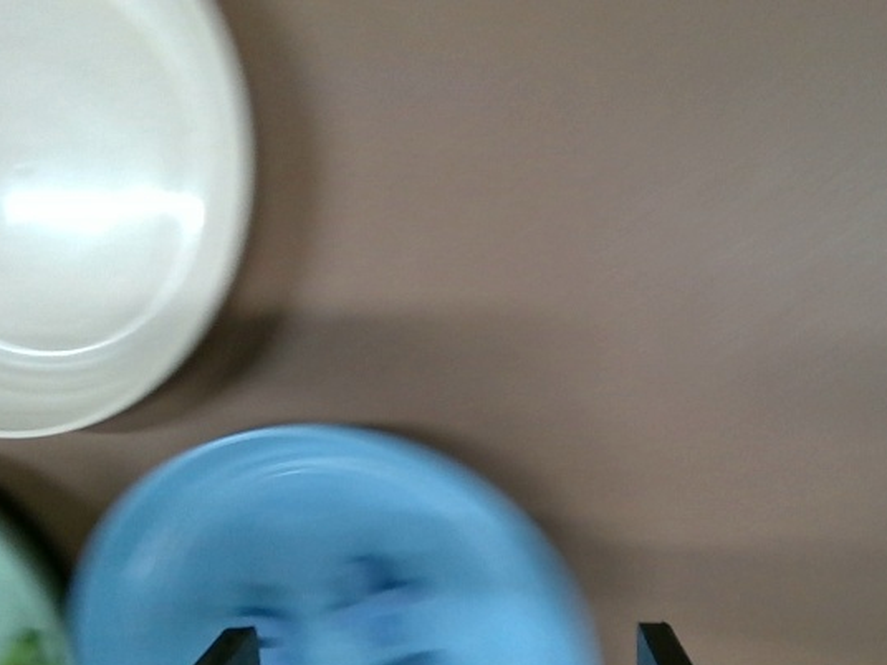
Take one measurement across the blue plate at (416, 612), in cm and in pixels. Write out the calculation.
Physical size ≈ 20.1 cm
Opposite edges: (71, 609), (583, 609)
Size in pixels = 583 - 71 = 512 px
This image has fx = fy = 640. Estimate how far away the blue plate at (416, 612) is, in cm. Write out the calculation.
Distance from the camera = focal length * physical size / size in pixels = 640 * 20.1 / 512 = 25.1 cm
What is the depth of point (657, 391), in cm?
23.1
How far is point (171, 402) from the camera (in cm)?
25.4
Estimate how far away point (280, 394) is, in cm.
24.8
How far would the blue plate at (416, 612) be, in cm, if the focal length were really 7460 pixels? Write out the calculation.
Distance from the camera = focal length * physical size / size in pixels = 7460 * 20.1 / 512 = 292.9 cm
